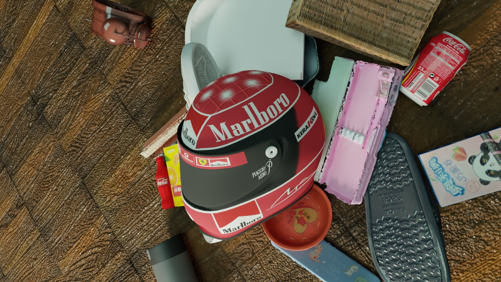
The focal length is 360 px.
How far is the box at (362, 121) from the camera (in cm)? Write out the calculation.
Edges: (371, 63), (329, 193)
Physical span ≈ 23.7 cm
Span in the image = √((371 − 329)² + (193 − 63)²) = 137 px
Distance = focal length × physical span / span in the image = 360 × 23.7 / 137 = 62.3 cm
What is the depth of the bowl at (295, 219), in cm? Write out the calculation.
Edges: (272, 241), (328, 198)
Physical span ≈ 13.2 cm
Span in the image = √((328 − 272)² + (241 − 198)²) = 71 px
Distance = focal length × physical span / span in the image = 360 × 13.2 / 71 = 66.9 cm
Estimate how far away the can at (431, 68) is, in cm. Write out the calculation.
Edges: (458, 37), (408, 97)
Physical span ≈ 12.2 cm
Span in the image = √((458 − 408)² + (97 − 37)²) = 78 px
Distance = focal length × physical span / span in the image = 360 × 12.2 / 78 = 56.3 cm
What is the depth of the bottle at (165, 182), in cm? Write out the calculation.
Edges: (158, 157), (168, 209)
Physical span ≈ 12.1 cm
Span in the image = √((168 − 158)² + (209 − 157)²) = 53 px
Distance = focal length × physical span / span in the image = 360 × 12.1 / 53 = 82.2 cm
